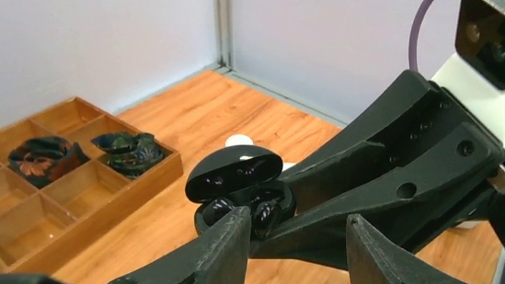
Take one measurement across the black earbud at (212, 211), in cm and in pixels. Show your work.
Real size ≈ 1.4 cm
Opposite edges: (203, 220), (228, 199)
Apparent size = √((228 − 203)² + (220 − 199)²) = 33 px
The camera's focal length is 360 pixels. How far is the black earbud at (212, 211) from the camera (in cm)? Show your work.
Distance from the camera = focal length × real size ÷ apparent size = 360 × 1.4 ÷ 33 = 15.3 cm
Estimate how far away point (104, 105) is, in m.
0.712
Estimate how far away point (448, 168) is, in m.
0.166
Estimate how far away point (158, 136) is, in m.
0.663
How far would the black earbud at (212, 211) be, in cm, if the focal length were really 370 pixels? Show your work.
Distance from the camera = focal length × real size ÷ apparent size = 370 × 1.4 ÷ 33 = 15.7 cm
